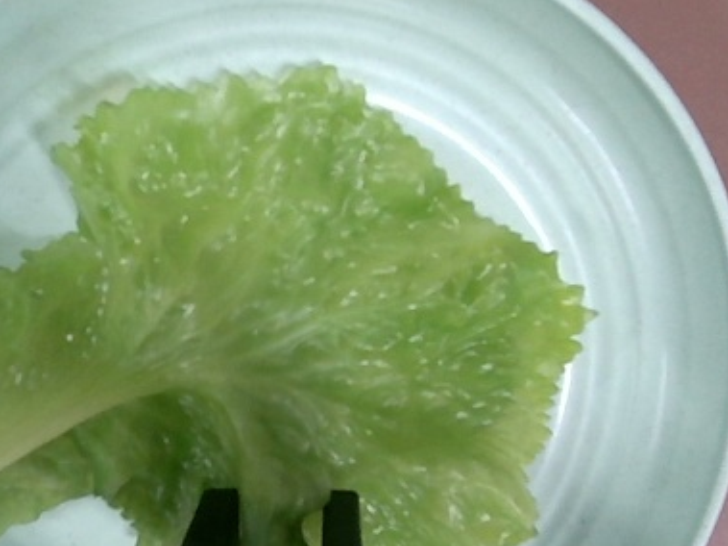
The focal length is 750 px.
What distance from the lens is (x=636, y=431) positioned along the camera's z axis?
0.586 ft

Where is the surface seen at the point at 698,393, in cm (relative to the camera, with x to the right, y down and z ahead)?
(7.6, 2.8, 17.4)

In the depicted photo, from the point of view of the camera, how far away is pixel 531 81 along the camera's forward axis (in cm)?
15.2

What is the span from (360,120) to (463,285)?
0.126 feet

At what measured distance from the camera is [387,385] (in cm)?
14.5

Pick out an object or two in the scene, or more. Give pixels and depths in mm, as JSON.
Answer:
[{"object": "mint green plate", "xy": [644, 175], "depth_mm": 160}, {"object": "lettuce", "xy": [279, 310], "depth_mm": 138}]

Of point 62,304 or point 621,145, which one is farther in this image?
point 621,145

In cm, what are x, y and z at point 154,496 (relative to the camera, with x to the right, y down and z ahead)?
(-4.0, 4.3, 14.0)

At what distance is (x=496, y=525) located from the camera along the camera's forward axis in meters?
0.15

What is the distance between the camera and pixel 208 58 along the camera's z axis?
0.14m

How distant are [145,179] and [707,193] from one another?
113 millimetres

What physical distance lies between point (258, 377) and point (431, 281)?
1.51 inches

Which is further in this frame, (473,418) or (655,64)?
(655,64)

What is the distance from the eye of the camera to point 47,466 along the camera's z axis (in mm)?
134

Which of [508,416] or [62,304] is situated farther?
[508,416]

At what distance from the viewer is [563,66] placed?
0.15 metres

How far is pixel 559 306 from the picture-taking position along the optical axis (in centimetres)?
15.7
